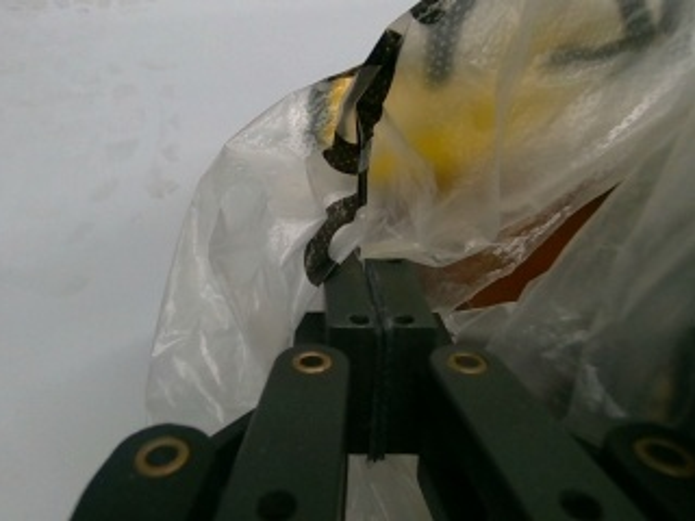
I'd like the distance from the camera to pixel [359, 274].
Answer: 9.9 cm
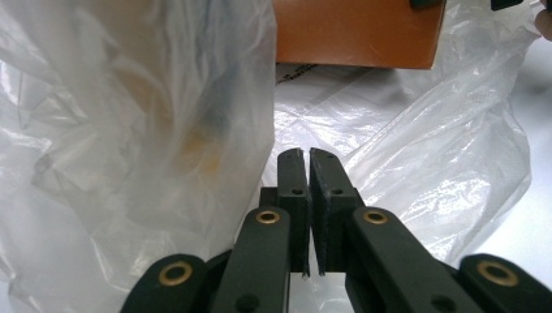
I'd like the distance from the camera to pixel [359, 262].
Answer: 6.8 cm
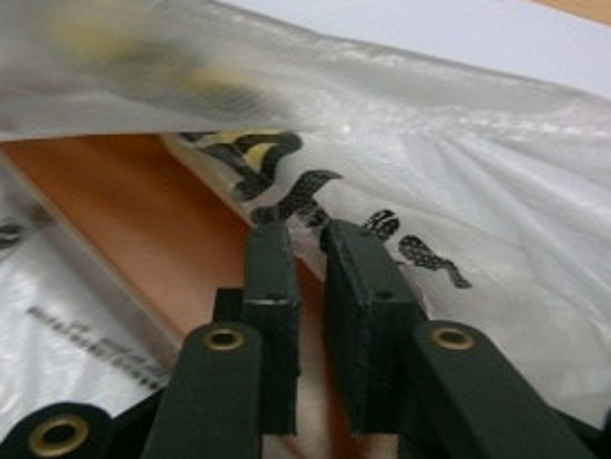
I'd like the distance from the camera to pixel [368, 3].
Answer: 30.3 cm
